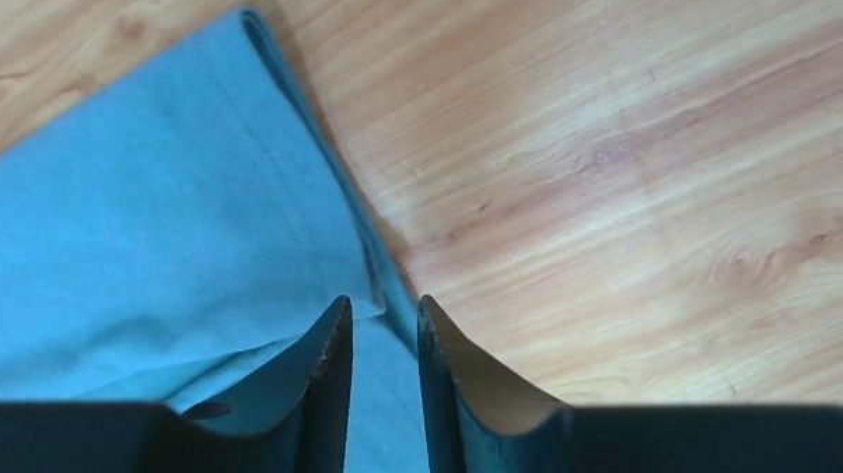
Whether the fabric near [150, 246] is to the gripper's right. (yes/no) Answer: No.
how far in front of the tool tip is the fabric near [150, 246], along the approach
In mm, please. Roughly is fine. Answer: 49
